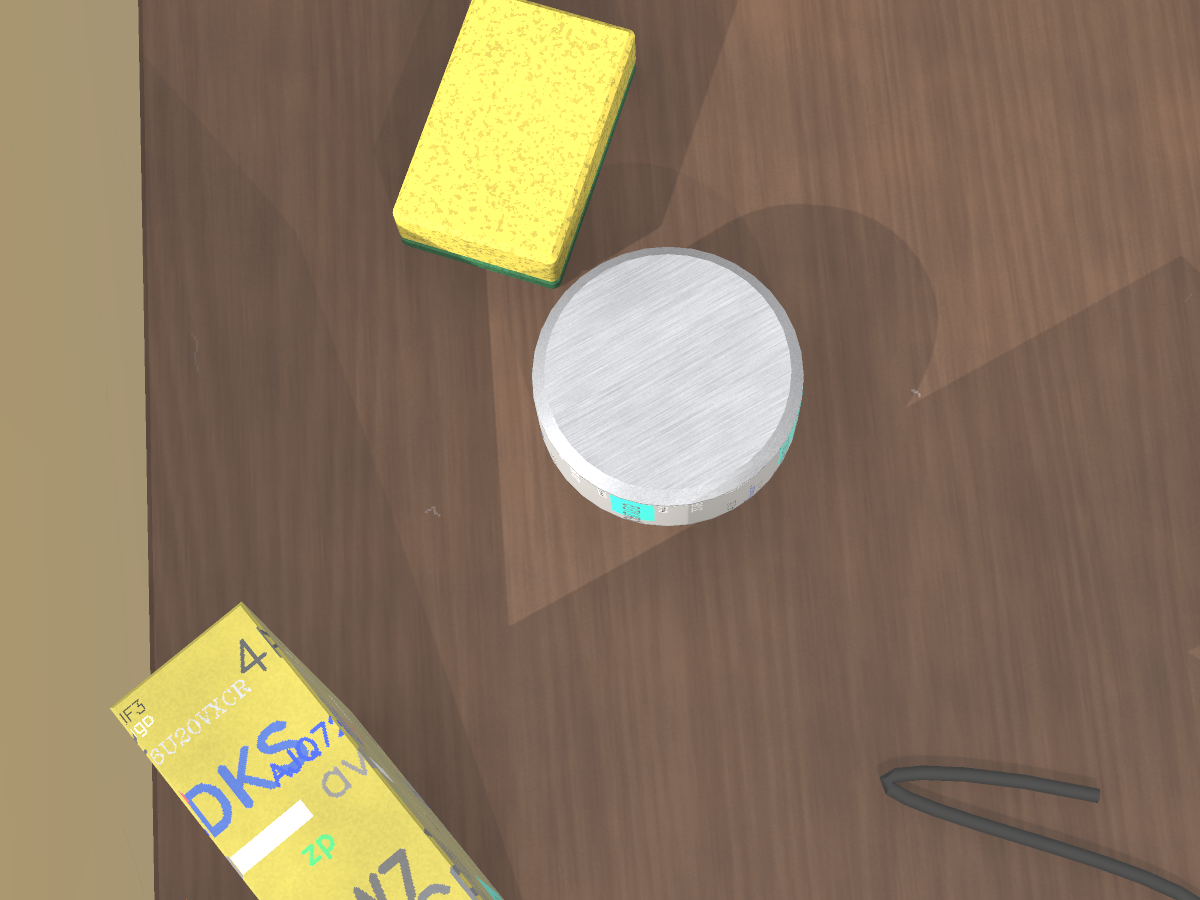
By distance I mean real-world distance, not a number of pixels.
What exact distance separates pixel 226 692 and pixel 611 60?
0.29m

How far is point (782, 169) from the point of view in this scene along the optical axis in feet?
2.35

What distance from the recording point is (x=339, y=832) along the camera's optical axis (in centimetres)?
48.4

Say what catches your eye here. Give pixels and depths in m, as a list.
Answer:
- can (667, 385): 0.660 m

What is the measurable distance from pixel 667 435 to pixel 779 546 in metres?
0.06

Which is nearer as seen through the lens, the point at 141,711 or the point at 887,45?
the point at 141,711

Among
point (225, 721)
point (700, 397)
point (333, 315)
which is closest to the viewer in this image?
point (225, 721)

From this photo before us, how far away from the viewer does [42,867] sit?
904 mm

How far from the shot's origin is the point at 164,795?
666 millimetres

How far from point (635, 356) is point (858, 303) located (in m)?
0.09

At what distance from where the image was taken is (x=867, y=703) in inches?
26.24

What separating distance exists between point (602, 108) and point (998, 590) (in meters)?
0.20

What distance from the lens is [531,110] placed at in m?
0.69

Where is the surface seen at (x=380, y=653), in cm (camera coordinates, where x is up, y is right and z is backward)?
(-6.5, -7.0, -67.6)

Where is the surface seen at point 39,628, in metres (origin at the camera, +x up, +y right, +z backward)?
(-0.078, -0.245, -0.928)

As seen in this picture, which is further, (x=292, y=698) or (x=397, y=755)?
(x=397, y=755)

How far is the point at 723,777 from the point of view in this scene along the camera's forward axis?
0.66 meters

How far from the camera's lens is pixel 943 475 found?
685 mm
